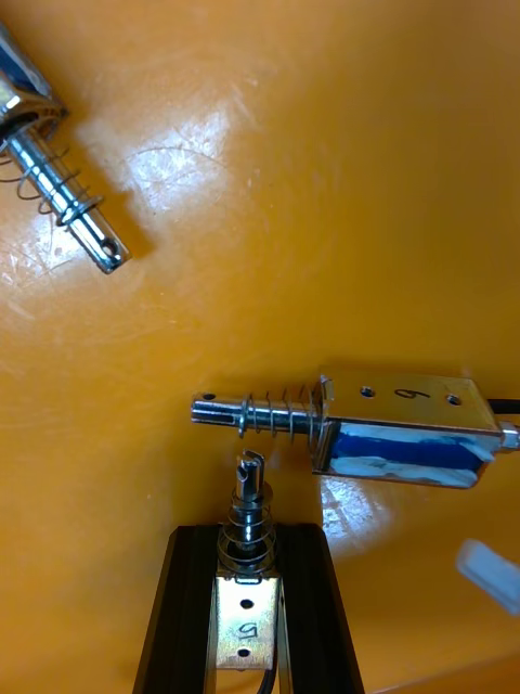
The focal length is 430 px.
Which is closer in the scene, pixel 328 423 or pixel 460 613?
pixel 328 423

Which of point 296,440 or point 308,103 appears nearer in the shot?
point 308,103

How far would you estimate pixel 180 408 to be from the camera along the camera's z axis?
0.087 meters

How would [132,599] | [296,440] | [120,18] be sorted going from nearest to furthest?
[120,18] → [296,440] → [132,599]

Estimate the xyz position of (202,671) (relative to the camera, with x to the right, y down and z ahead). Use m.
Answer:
(-0.008, 0.053, 0.066)

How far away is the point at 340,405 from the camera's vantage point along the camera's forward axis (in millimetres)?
72

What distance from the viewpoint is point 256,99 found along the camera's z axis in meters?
0.066

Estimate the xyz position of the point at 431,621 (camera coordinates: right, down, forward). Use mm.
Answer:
(47, 73, 108)

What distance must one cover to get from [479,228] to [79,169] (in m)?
0.068

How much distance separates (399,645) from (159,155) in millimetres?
131

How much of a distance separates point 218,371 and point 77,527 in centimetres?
5.5

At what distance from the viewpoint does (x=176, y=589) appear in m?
0.080

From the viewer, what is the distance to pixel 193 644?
0.070 m

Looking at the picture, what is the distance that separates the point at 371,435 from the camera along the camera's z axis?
0.233 feet

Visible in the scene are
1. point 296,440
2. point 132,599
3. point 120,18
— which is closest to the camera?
point 120,18

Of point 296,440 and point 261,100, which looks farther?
point 296,440

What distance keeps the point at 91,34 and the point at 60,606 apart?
0.130m

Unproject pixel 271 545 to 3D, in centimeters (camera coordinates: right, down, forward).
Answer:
(0.4, 4.3, 8.7)

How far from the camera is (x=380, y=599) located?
106 millimetres

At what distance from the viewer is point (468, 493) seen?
0.305ft

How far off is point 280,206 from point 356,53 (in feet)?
0.081

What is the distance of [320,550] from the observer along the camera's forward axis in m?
0.088

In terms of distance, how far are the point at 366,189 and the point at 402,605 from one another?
10.1cm
